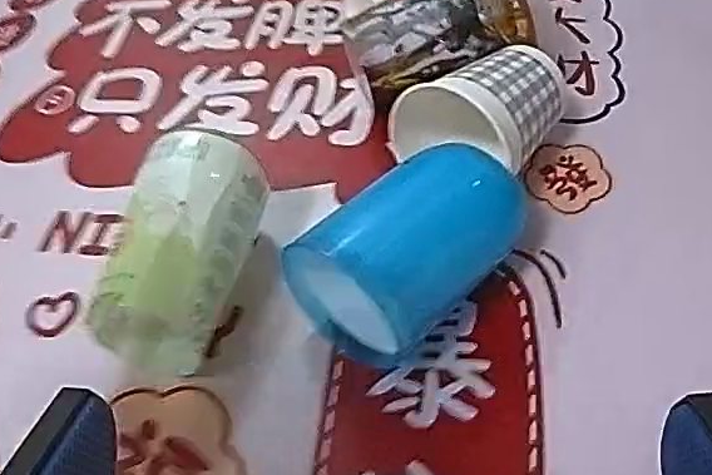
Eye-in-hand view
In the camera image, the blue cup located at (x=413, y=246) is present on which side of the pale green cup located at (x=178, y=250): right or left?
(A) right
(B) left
(A) right

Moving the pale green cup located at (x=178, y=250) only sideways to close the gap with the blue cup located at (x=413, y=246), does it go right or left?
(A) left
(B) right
(B) right

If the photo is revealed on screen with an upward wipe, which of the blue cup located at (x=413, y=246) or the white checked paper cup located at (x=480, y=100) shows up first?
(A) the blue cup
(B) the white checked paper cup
(A) the blue cup

